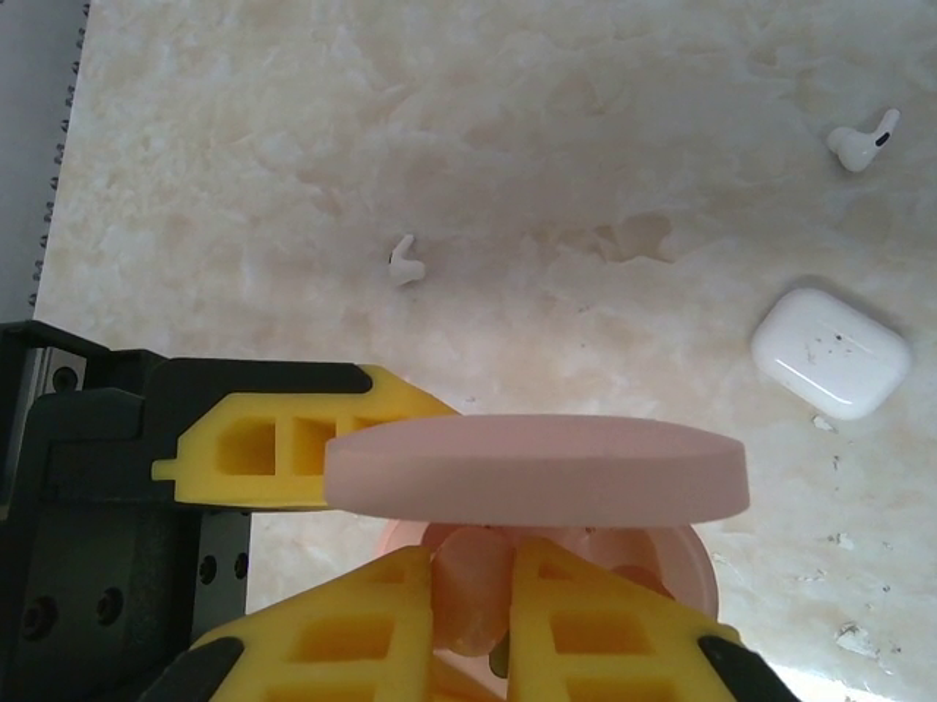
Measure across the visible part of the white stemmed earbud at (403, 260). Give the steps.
Physical span ≈ 2.5 cm
Edge pixels: (397, 244), (411, 281)
Span in pixels = √((411 - 397)² + (281 - 244)²) = 40 px
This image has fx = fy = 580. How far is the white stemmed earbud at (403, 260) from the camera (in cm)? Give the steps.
Distance = focal length × physical span / span in pixels = 580 × 2.5 / 40 = 36.2 cm
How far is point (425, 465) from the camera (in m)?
0.069
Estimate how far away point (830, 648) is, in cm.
25.9
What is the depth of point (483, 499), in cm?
6.7
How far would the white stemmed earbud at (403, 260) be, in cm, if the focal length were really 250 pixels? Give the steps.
Distance = focal length × physical span / span in pixels = 250 × 2.5 / 40 = 15.6 cm
